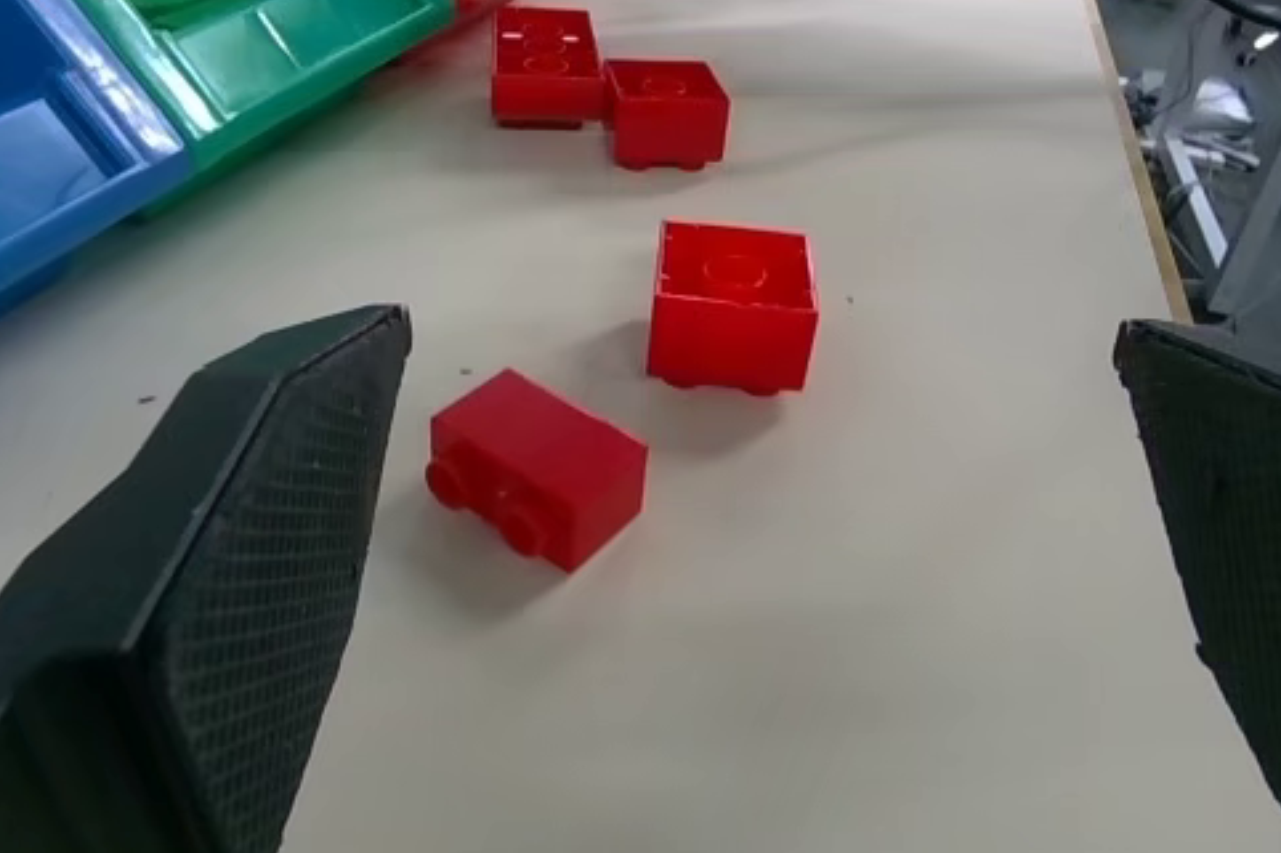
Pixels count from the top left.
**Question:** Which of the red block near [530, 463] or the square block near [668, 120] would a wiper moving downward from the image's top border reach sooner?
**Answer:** the square block

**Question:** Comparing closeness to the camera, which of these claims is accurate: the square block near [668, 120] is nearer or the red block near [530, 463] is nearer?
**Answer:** the red block is nearer

